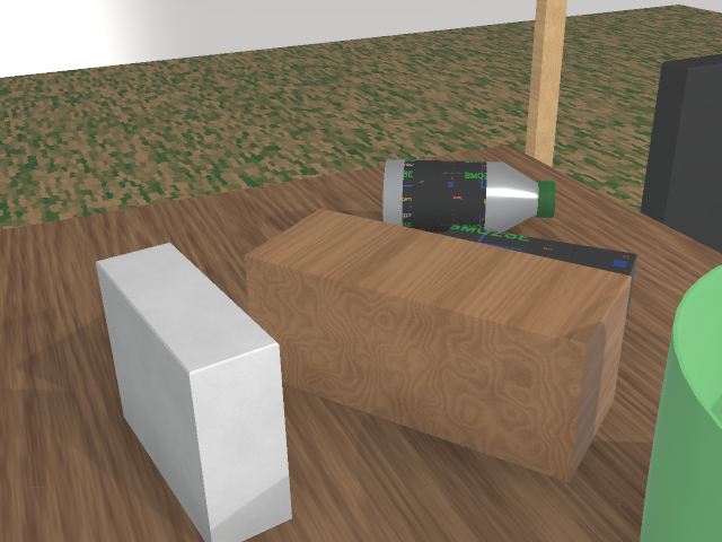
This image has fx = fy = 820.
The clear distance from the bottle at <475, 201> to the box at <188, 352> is 23.5 centimeters.
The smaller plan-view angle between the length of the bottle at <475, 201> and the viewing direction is 83°.
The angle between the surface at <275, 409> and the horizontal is 90°.
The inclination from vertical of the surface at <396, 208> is 1°.
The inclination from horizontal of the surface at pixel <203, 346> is 0°.
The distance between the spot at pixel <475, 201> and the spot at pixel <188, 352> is 34.9 centimeters.
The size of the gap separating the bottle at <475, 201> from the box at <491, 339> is 12.7 centimeters.
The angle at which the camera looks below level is 27°.
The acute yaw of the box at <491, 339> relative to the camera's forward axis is 59°.
